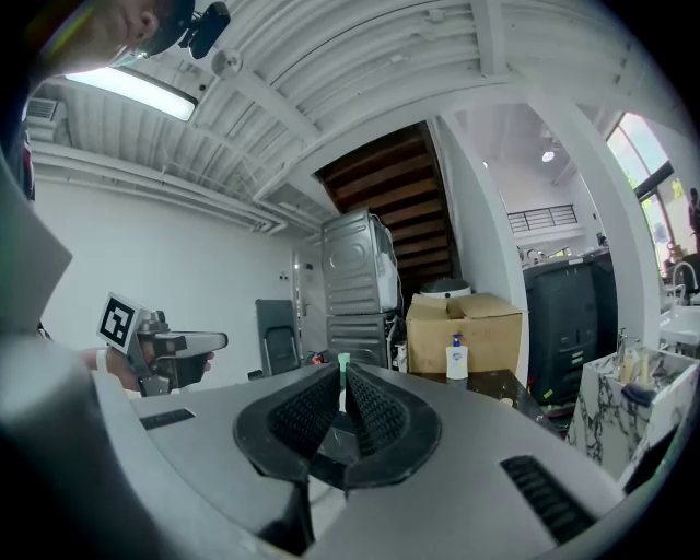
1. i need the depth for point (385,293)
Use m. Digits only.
1.20
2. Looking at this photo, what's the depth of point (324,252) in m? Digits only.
1.43
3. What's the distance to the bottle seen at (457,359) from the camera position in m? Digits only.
0.60
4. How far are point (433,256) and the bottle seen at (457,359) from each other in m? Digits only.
2.08
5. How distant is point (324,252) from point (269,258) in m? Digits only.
1.58
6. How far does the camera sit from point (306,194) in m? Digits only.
1.90
